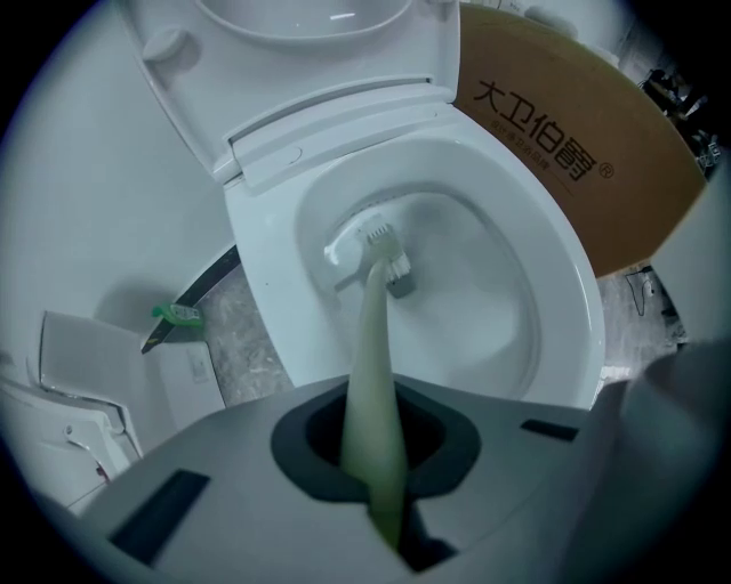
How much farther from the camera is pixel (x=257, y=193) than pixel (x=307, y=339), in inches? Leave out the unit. 1.4
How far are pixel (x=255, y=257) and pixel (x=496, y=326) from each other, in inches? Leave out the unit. 12.6
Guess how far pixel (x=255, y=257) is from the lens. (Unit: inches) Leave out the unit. 5.3
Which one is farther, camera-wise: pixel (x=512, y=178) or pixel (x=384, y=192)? pixel (x=384, y=192)
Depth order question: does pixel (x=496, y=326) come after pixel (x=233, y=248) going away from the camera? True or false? false
